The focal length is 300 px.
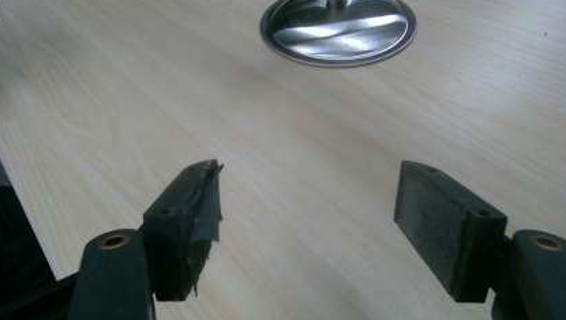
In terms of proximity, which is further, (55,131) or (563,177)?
(55,131)

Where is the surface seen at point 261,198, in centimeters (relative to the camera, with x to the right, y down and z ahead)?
(-1.3, 2.3, 17.9)

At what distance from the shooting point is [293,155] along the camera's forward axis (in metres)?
0.196

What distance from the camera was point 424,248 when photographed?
86 mm

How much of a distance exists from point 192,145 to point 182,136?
0.013 metres

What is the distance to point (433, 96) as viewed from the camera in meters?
0.219

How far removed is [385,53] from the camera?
0.249 metres

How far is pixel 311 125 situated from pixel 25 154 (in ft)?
0.694

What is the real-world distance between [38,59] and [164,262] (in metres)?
0.334

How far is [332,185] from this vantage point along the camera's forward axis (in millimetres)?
181

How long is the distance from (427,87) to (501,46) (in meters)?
0.087

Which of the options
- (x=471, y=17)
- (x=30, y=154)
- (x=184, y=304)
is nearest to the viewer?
(x=184, y=304)

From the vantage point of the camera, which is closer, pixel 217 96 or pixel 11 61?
pixel 217 96

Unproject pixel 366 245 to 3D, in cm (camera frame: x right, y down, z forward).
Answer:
(4.4, 4.6, 15.8)

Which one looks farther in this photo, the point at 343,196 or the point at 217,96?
the point at 217,96

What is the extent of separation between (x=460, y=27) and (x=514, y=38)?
43 mm

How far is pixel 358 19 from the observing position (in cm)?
27.6

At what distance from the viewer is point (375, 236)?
0.160m

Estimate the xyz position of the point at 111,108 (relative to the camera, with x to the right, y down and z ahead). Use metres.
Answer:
(-0.140, -0.042, 0.239)

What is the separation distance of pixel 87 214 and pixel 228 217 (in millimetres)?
90

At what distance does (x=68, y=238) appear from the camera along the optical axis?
173 millimetres

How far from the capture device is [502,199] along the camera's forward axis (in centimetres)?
16.7

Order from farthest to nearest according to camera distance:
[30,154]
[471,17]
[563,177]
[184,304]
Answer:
[471,17] > [30,154] > [563,177] > [184,304]
